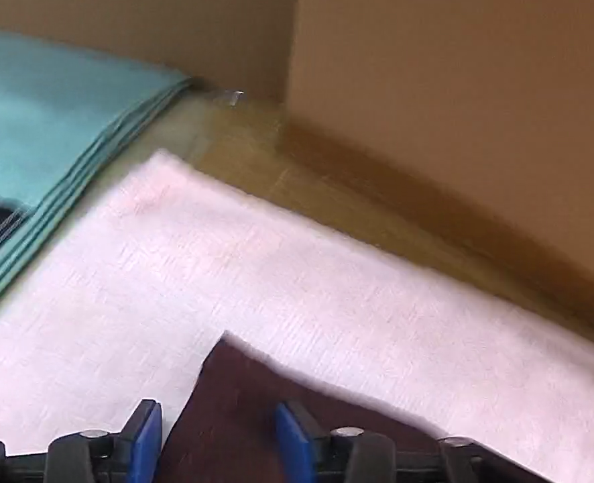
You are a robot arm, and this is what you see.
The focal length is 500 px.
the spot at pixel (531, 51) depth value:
11cm
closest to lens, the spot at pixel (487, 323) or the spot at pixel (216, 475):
The spot at pixel (216, 475)
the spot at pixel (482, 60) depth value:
12cm
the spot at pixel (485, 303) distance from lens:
19cm
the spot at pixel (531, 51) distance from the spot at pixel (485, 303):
11cm
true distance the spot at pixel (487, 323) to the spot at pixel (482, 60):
10cm
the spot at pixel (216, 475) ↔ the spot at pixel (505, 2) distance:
15cm
